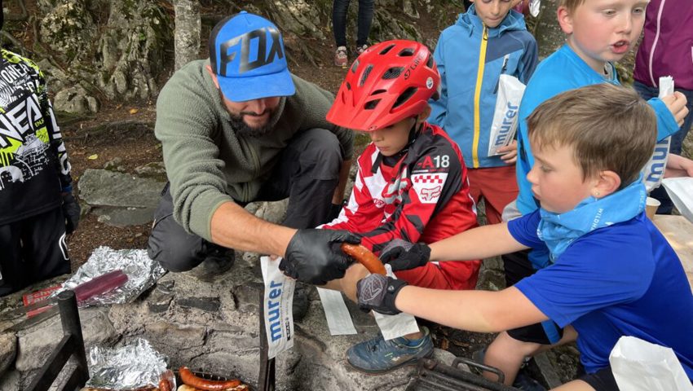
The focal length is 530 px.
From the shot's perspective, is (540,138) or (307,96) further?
(307,96)

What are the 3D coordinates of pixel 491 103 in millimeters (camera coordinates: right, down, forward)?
(974, -623, 3566)

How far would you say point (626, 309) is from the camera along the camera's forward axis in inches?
79.3

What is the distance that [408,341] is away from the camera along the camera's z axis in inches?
99.1

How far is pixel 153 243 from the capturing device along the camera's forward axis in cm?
313

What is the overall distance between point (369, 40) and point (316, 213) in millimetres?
6177

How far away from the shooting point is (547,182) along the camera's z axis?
2016 millimetres

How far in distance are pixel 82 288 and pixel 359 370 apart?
170 cm

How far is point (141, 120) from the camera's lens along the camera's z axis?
6.00m

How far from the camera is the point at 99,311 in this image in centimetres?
298

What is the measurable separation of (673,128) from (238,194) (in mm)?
2487

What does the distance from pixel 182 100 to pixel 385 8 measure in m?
7.62

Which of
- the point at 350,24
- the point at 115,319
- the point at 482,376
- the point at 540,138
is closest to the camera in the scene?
the point at 540,138

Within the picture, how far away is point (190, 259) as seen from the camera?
2990 millimetres

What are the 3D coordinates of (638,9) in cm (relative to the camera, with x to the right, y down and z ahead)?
(146, -93, 265)

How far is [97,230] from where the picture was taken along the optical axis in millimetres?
4457

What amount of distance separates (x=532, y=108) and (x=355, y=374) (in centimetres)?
162

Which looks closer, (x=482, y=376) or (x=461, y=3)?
(x=482, y=376)

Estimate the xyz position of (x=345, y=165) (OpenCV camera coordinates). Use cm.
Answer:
(-1, -21, 378)

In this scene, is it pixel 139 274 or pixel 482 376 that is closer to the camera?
pixel 482 376

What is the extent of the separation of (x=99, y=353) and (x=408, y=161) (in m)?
1.92

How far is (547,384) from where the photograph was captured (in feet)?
9.45

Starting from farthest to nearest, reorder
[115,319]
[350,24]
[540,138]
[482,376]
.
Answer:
1. [350,24]
2. [115,319]
3. [482,376]
4. [540,138]
